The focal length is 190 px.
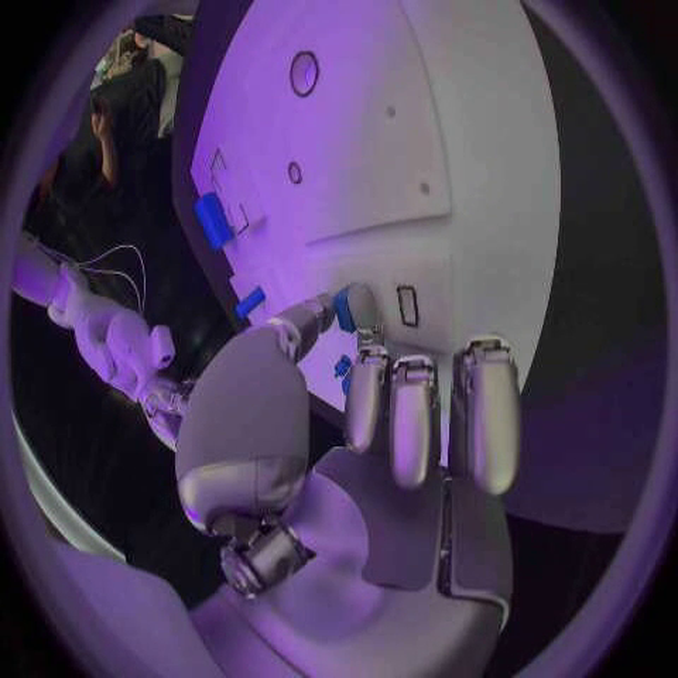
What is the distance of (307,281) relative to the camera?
0.168 metres

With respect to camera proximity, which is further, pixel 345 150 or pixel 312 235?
pixel 312 235

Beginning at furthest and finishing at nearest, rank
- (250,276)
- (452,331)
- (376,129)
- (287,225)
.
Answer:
(250,276) > (287,225) > (452,331) > (376,129)

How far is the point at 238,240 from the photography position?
224mm

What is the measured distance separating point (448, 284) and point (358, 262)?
0.057 meters

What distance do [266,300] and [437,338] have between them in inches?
8.28

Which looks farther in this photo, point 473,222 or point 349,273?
point 349,273

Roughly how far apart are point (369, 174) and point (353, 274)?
0.182 feet

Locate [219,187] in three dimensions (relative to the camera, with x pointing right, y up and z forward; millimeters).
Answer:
(-129, 128, 155)

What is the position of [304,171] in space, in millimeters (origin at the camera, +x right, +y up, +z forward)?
(-23, 83, 101)

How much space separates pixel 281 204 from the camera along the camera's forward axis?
132 mm

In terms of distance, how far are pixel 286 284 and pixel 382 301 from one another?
114mm

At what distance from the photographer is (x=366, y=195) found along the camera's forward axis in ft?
0.290

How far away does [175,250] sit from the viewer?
0.448 meters

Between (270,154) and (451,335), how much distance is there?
6.14 inches

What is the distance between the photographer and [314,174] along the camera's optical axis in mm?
99

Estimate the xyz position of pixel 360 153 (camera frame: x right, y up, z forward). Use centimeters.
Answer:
(0.9, 7.2, 7.7)

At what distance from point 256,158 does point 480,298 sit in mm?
174

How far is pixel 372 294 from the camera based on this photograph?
120 mm

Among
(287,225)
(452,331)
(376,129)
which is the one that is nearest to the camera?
(376,129)

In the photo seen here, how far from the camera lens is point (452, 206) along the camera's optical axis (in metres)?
0.071

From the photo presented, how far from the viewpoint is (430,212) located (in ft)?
0.244

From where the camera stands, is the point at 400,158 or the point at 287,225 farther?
the point at 287,225
